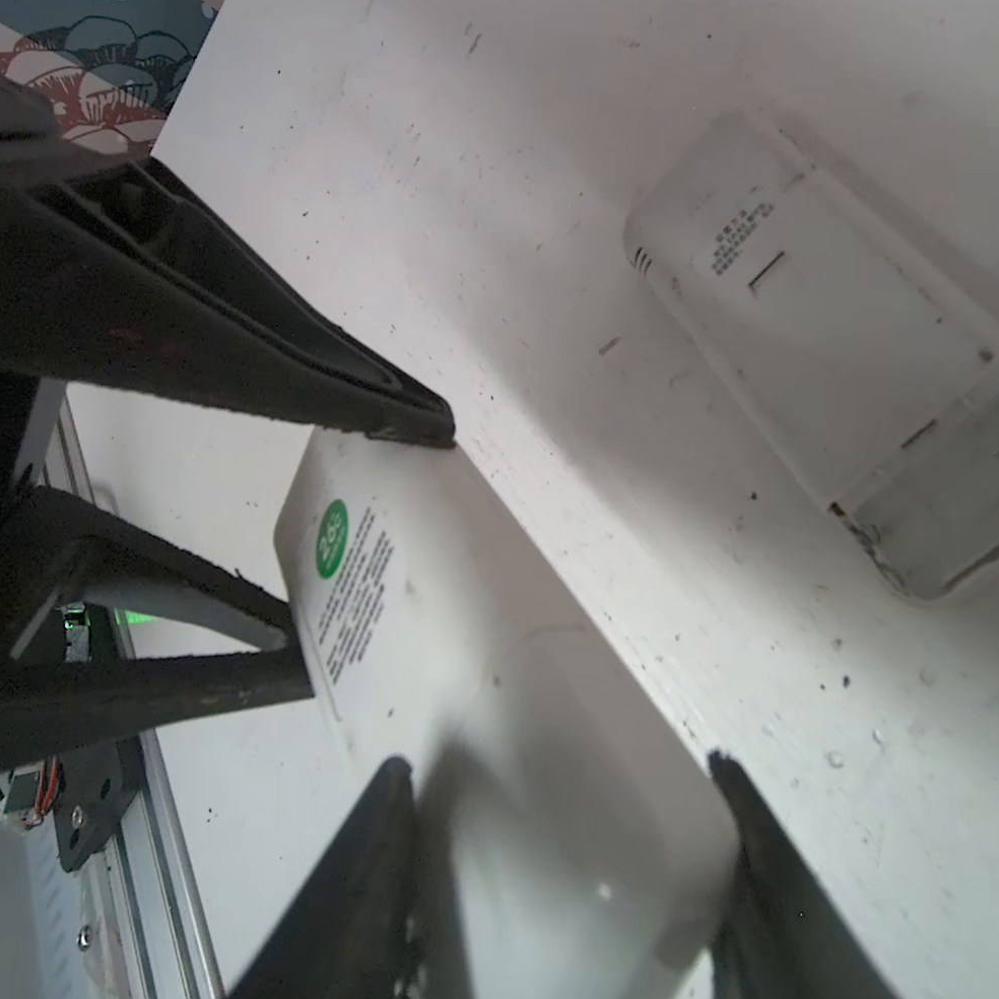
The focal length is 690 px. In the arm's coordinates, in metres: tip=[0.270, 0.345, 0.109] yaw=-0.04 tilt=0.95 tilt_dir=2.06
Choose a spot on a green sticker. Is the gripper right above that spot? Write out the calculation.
Green sticker: pixel (333, 535)
Where the gripper would land: (556, 791)
Error right in the image ≈ -0.057 m
Error up in the image ≈ 0.038 m
Image right, in the arm's axes = (cos(yaw), sin(yaw)) = (cos(-0.04), sin(-0.04)) = (0.999, -0.040)
Image up, in the arm's axes = (-sin(yaw), cos(yaw)) = (0.040, 0.999)
Move = error right * image right + error up * image up = -0.057 * (0.999, -0.040) + 0.038 * (0.040, 0.999) = (-0.055, 0.040) m
New position = tip + move = (0.270, 0.345) + (-0.055, 0.040) = (0.215, 0.385) m
Length of the move = sqrt((-0.055)^2 + 0.040^2) = 0.068 m
Lined up (within 0.02 m)? 0.068 >= 0.02, so no
